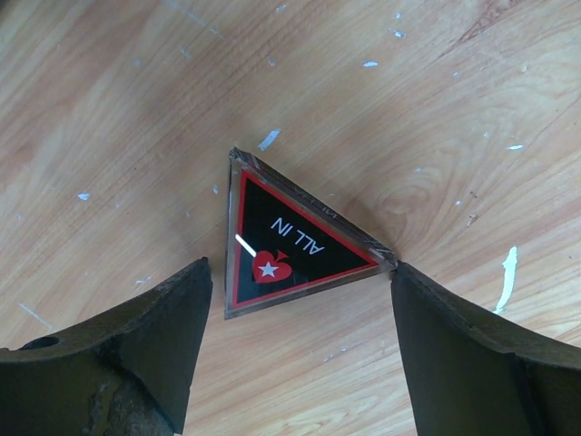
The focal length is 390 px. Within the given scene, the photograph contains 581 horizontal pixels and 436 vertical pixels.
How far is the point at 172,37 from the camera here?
0.113 meters

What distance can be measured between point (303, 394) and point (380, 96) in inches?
5.67

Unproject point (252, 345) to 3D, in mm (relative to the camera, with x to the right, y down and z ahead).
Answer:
(-17, 57, 175)

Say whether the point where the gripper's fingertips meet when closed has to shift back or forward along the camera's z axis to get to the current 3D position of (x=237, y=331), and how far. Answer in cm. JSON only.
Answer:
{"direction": "forward", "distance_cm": 2.2}

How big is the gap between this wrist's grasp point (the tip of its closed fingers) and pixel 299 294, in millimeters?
12

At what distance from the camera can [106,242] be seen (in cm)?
15.1

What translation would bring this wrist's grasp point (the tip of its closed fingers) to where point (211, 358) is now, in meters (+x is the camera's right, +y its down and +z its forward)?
(-0.040, 0.045, 0.031)

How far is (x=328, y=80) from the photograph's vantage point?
4.59 inches

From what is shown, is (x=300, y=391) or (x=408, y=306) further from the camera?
(x=300, y=391)

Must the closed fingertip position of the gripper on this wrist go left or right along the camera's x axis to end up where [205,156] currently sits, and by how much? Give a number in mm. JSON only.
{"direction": "left", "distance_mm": 32}

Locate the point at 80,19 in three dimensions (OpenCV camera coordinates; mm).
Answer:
(-59, -56, 112)

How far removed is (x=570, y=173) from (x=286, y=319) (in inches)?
4.62

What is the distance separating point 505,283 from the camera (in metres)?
0.150

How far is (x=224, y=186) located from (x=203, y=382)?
0.107m

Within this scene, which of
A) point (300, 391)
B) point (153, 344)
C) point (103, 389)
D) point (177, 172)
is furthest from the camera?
point (300, 391)

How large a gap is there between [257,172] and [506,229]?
91 mm

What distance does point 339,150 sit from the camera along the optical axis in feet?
0.417

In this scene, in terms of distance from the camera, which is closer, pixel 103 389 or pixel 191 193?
pixel 103 389

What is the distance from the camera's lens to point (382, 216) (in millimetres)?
138

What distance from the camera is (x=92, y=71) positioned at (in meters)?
0.119

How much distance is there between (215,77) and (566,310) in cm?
16.1

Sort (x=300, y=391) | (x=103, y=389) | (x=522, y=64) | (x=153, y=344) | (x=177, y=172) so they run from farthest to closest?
1. (x=300, y=391)
2. (x=177, y=172)
3. (x=522, y=64)
4. (x=153, y=344)
5. (x=103, y=389)

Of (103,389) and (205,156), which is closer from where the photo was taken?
(103,389)

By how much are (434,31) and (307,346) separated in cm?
13.1

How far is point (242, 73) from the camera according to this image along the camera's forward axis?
11.7 centimetres

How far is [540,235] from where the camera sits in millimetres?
138

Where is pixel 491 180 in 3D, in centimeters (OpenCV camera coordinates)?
(6.7, -1.3, 12.9)
